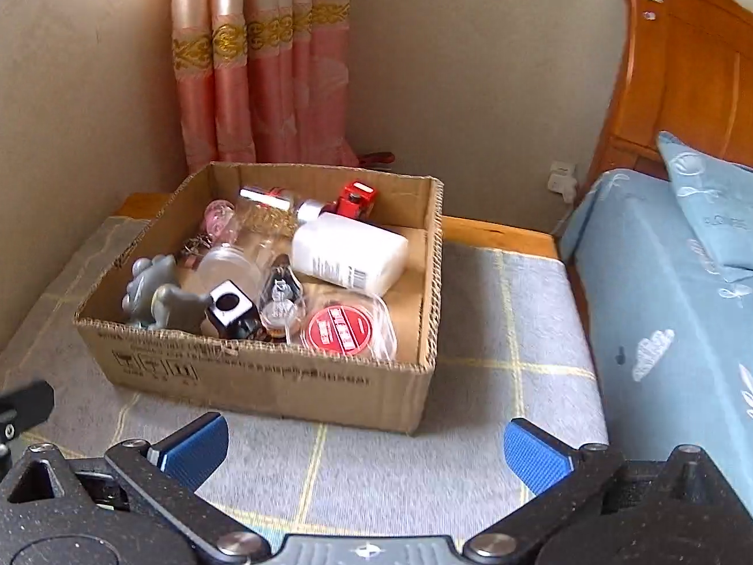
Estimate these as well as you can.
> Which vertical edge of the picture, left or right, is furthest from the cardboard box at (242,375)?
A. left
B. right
B.
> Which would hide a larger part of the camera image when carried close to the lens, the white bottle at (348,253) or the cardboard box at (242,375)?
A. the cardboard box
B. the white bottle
A.
